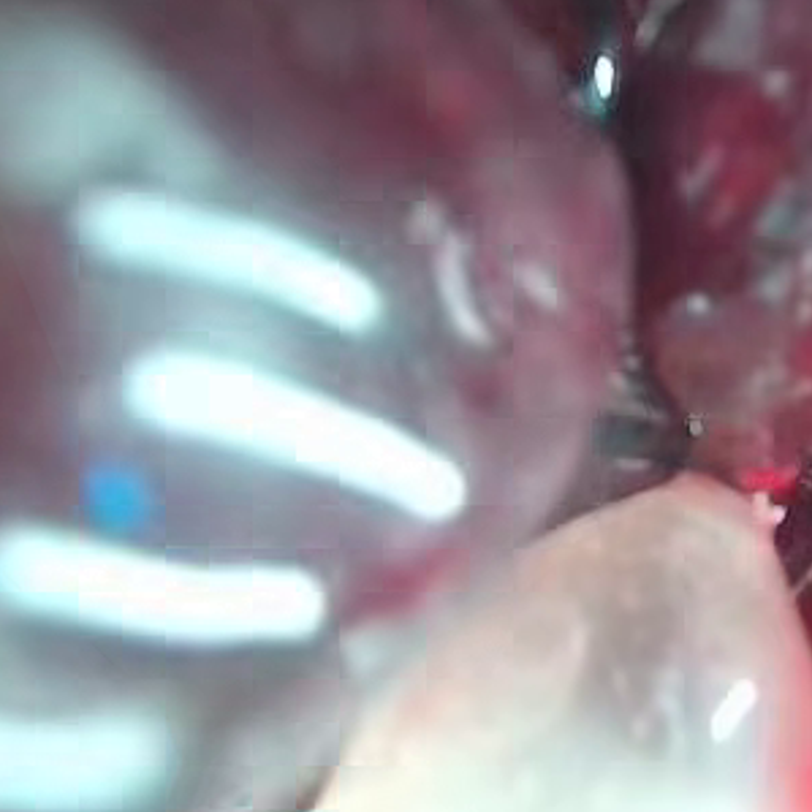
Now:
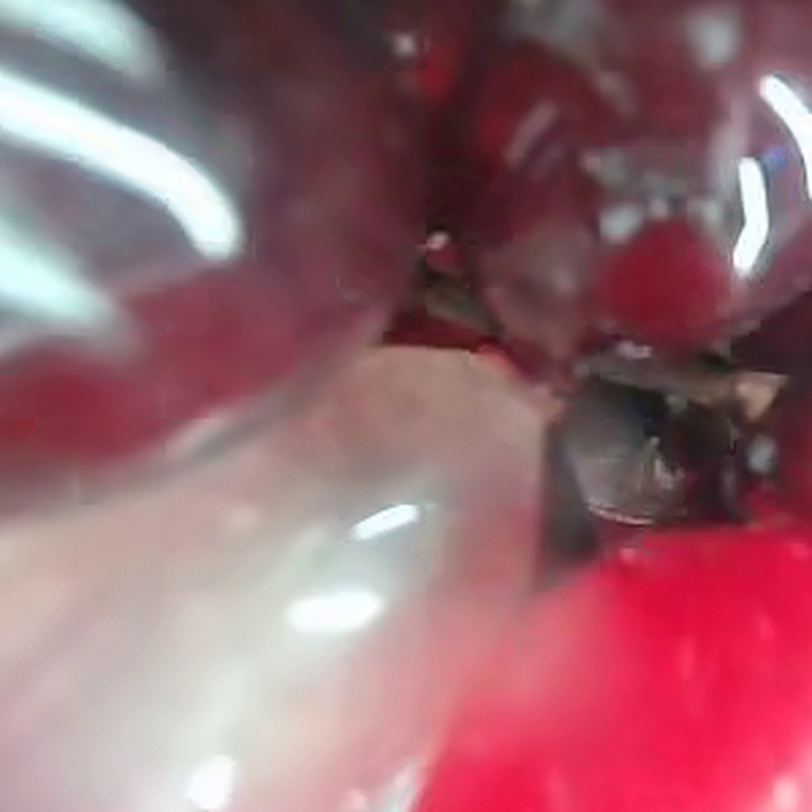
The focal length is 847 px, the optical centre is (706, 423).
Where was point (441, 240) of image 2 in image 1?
moved
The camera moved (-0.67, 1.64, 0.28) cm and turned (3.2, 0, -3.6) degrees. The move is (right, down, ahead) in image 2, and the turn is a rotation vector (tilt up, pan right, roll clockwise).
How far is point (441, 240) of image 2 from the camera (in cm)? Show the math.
Same point in image 1: it moved, so can't triangulate
Depth ≈ 7.4 cm
